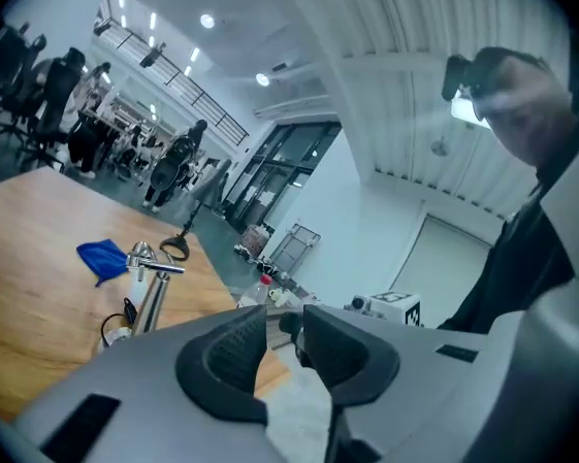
**Question:** Tell me: the point at (259, 98) or the point at (324, 265), which is nearer the camera?
**Answer:** The point at (324, 265).

**Question:** please estimate depth for the point at (379, 245)
Answer in metres.
**Answer:** It's roughly 2.20 m from the lens.

**Question:** What depth does the camera see the point at (323, 297) at in metres?
**Answer:** The point at (323, 297) sits about 2.34 m away.

